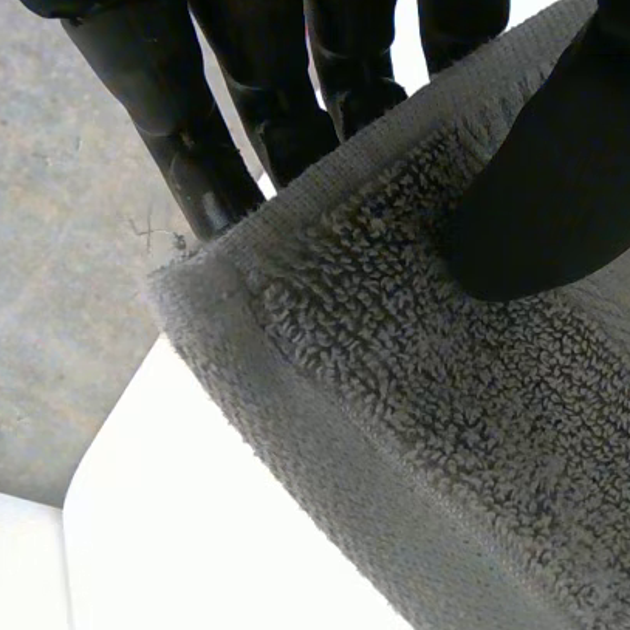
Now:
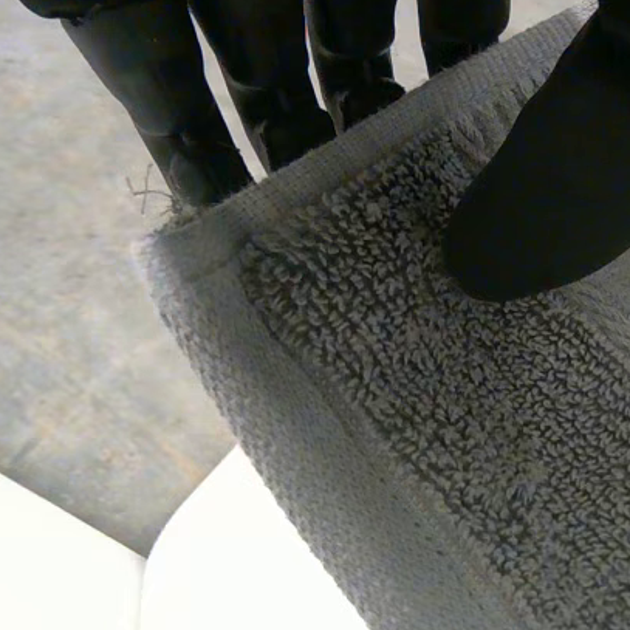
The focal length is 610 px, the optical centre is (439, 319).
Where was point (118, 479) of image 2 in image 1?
[12, 443]
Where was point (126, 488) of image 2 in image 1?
[23, 450]
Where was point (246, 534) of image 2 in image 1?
[147, 461]
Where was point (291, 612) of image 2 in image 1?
[193, 509]
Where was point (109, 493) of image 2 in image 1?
[6, 458]
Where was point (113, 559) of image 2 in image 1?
[26, 519]
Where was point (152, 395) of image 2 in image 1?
[26, 358]
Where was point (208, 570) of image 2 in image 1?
[118, 500]
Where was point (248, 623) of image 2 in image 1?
[159, 529]
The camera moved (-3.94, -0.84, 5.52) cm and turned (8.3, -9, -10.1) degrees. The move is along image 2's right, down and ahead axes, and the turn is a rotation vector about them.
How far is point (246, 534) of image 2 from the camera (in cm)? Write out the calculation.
Same point in image 1: (147, 461)
Lens distortion: small
Corrected for the turn = (147, 461) rotated by (-8.3, 9, 10.1) degrees = (222, 500)
Parallax in y = 500 - 534 = -34 px
Pixels from centre = 500 - 319 = 181 px
Depth = (focal length · move down - pixels from centre · move ahead) / parallax = (610 · (-0.84) - 181 · 5.52) / (-34) = (-512.4 - 999.12) / (-34) = -1511.52 / (-34) = 44.5 cm
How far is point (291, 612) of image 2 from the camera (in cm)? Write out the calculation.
Same point in image 1: (193, 509)
Lens distortion: small
Corrected for the turn = (193, 509) rotated by (-8.3, 9, 10.1) degrees = (252, 559)
Parallax in y = 559 - 612 = -53 px
Pixels from centre = 559 - 319 = 240 px
Depth = (focal length · move down - pixels from centre · move ahead) / parallax = (610 · (-0.84) - 240 · 5.52) / (-53) = (-512.4 - 1324.8) / (-53) = -1837.2 / (-53) = 34.7 cm
